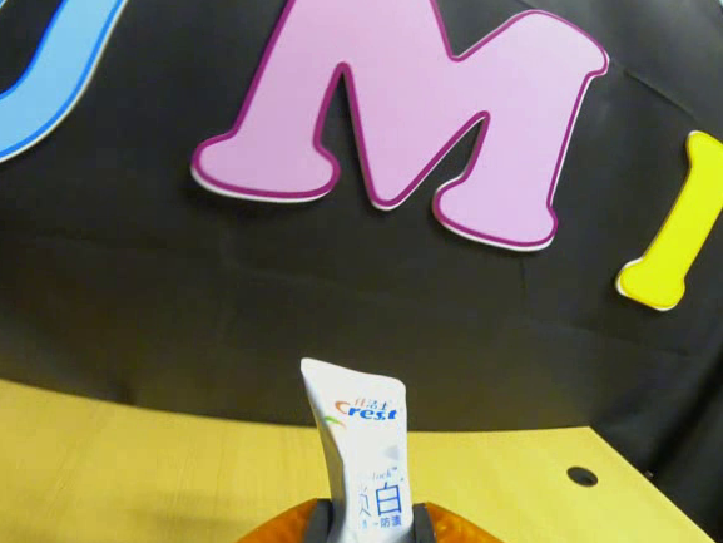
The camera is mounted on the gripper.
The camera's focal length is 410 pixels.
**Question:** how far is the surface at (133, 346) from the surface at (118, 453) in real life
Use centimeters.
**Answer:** Around 13.9 cm.

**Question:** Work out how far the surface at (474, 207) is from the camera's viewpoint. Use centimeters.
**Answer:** I'd estimate 37.1 cm.

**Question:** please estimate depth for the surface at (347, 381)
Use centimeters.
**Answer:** 13.8 cm.

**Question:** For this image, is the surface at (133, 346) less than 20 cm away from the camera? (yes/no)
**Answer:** No

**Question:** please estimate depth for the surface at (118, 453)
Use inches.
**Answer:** 13.5 in.

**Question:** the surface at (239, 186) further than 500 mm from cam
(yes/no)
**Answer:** No

